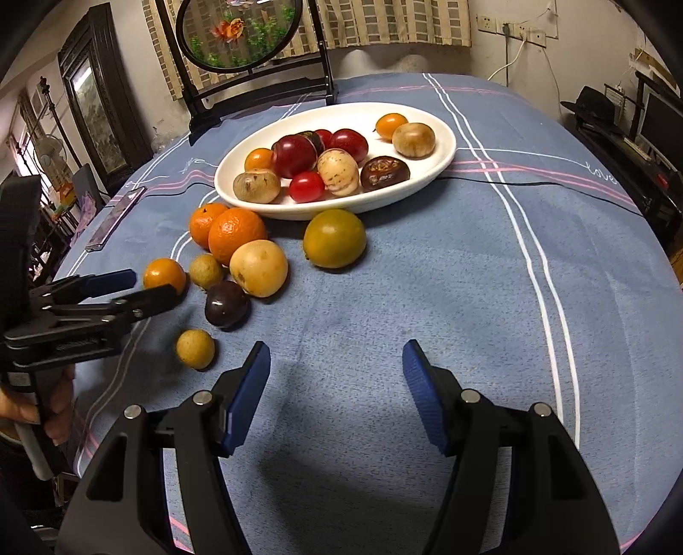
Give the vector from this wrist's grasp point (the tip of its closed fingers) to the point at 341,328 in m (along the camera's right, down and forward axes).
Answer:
(0.001, -0.009, 0.018)

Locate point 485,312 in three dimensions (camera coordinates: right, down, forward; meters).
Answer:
(0.086, 0.019, 0.134)

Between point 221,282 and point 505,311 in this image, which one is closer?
point 505,311

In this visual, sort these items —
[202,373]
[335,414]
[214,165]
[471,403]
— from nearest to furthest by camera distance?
[471,403], [335,414], [202,373], [214,165]

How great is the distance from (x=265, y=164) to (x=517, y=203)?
0.234 m

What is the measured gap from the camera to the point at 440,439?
0.065 metres

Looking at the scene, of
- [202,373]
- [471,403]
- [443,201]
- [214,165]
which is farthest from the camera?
[214,165]

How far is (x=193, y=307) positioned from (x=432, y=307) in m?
0.170

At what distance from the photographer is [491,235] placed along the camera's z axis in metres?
0.166

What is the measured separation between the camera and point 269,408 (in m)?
0.125

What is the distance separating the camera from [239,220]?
17.4cm

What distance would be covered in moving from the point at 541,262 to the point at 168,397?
0.890 feet

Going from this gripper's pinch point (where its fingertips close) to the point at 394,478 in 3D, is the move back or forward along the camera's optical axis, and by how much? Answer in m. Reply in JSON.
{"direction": "back", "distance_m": 0.036}

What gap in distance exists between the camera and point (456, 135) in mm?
263

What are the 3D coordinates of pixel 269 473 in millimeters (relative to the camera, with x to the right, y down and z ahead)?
(-34, 97, 102)

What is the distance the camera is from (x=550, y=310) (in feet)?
0.399

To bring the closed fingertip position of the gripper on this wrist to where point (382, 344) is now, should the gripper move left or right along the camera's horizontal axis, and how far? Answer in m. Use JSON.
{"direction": "right", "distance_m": 0.023}

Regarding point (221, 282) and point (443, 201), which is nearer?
point (221, 282)

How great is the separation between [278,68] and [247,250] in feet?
1.685

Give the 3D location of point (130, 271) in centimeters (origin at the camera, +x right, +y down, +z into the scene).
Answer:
(-19.5, -0.7, 19.1)

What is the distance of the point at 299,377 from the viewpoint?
134mm

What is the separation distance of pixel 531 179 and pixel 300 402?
0.271 meters

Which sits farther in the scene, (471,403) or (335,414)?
(335,414)

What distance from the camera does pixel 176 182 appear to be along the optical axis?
0.347 metres

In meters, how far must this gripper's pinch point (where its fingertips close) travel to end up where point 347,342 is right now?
0.014

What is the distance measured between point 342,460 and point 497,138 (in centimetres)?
35.4

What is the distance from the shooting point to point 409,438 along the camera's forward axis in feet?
0.342
